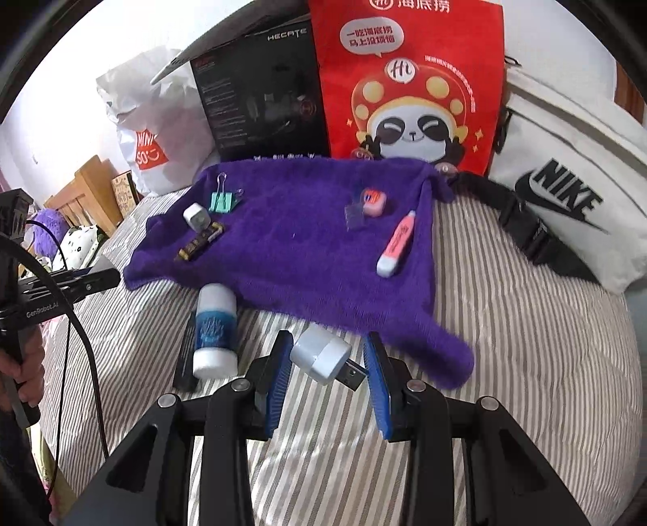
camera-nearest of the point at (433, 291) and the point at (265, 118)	The point at (433, 291)
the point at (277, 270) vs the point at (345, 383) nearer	The point at (345, 383)
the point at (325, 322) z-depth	0.191 m
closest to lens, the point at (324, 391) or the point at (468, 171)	The point at (324, 391)
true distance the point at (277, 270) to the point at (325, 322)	0.079 m
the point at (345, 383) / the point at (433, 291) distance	0.108 m
